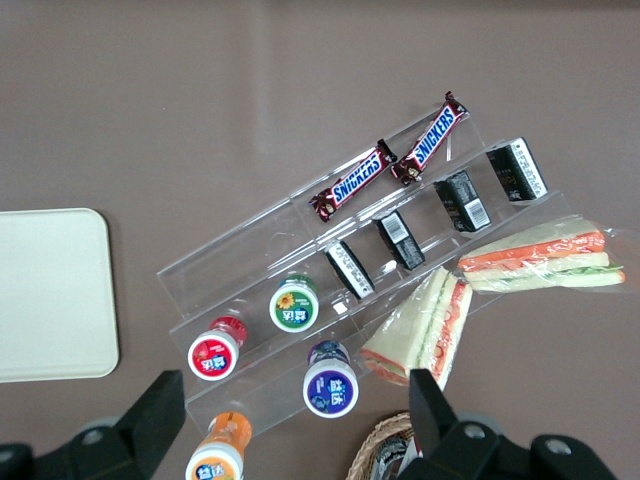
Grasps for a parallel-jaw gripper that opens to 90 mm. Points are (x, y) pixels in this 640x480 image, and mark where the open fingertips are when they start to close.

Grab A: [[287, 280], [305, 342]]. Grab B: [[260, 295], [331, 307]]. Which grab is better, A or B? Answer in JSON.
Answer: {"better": "B", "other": "blocked"}

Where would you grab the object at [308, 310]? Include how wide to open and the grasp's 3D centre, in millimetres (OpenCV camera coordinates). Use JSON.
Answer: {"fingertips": [[265, 293], [325, 311]], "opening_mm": 76, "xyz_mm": [-34, 75, 466]}

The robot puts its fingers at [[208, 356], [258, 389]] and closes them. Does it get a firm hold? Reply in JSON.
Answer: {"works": false, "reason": "finger_hits_object"}

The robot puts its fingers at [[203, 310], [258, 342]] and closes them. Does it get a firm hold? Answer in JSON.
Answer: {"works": false, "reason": "slips"}

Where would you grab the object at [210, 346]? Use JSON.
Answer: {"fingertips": [[194, 329], [244, 367]]}

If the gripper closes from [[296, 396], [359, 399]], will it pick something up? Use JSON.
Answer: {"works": true}

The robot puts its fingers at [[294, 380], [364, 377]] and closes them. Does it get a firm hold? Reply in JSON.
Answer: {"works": true}

